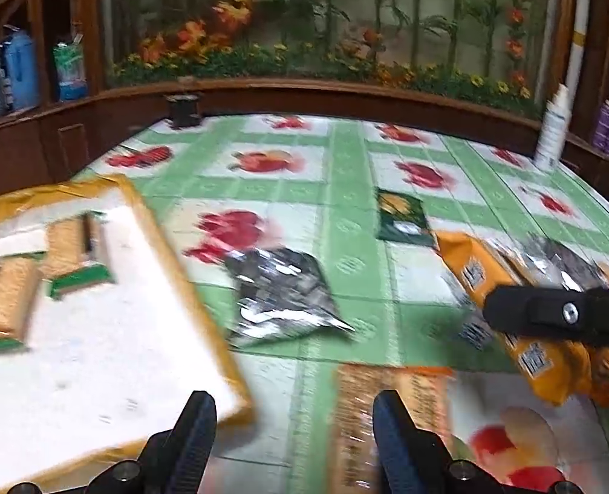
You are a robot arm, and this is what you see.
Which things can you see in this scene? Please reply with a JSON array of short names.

["tray", "biscuit-like packets", "silver packet", "dark green packet", "orange packet", "white bottle", "patterned tablecloth", "gripper"]

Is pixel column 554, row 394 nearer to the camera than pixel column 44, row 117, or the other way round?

Pixel column 554, row 394.

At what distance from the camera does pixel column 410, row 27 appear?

Approximately 1.178 metres.

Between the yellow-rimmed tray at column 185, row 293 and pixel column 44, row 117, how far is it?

Approximately 1.423 metres.

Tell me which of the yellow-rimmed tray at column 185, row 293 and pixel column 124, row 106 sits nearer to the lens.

The yellow-rimmed tray at column 185, row 293.

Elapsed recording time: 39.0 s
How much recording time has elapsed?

39.0 seconds

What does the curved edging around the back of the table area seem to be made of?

It seems to be made of brown wood.

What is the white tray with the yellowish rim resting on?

It is resting on a table covered with a green and white fruit-patterned tablecloth.

